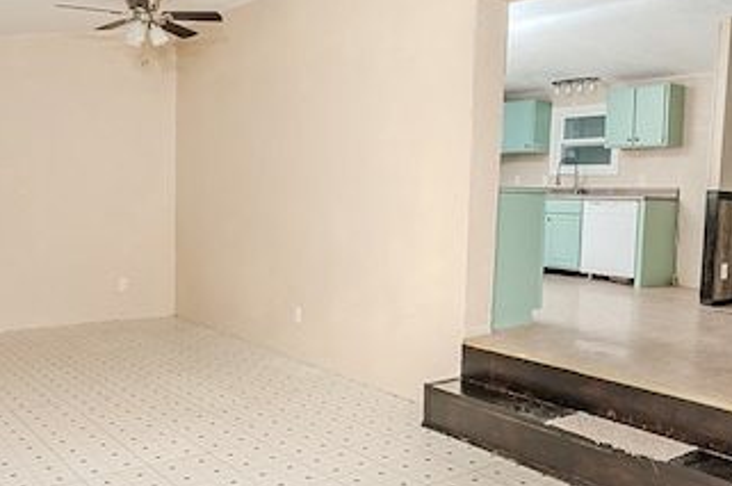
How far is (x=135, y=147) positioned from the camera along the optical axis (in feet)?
21.7

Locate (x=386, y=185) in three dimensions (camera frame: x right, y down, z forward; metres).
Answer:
(0.11, -0.34, 4.53)

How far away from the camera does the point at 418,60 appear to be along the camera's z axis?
4284mm

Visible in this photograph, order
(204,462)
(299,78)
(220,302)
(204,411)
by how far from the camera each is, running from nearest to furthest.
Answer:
(204,462)
(204,411)
(299,78)
(220,302)

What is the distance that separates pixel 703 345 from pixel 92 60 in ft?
17.0

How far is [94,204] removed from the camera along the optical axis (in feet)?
21.2

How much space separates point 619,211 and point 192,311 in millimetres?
4078

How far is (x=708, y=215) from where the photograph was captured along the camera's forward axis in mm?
6121

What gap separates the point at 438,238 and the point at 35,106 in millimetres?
3856

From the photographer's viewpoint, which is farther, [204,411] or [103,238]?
[103,238]

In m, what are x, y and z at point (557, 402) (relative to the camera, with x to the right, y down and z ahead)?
(0.92, 0.77, 3.64)

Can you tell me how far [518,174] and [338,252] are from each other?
4487 mm

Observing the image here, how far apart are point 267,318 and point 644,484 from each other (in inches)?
129

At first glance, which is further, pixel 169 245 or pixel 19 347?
pixel 169 245

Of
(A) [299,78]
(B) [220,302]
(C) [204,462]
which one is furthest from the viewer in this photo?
(B) [220,302]

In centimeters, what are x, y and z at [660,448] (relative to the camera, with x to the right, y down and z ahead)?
(118, 83, 307)

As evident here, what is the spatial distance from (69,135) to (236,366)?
269cm

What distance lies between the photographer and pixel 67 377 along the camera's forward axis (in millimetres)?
4684

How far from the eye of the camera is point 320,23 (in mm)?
4979

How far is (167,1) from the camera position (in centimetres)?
506

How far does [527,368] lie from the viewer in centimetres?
377

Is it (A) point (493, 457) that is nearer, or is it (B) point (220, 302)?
(A) point (493, 457)

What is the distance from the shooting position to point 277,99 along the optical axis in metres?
5.45
